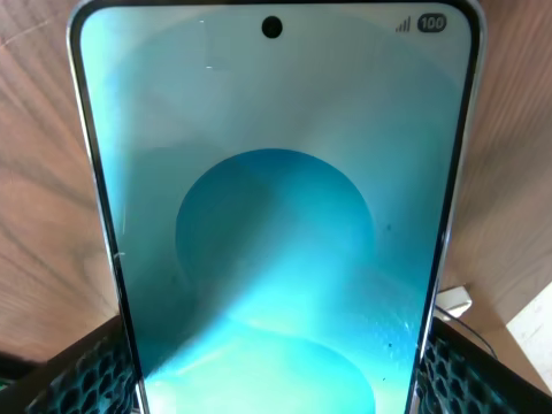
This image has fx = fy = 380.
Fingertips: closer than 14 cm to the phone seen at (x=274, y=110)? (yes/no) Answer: yes
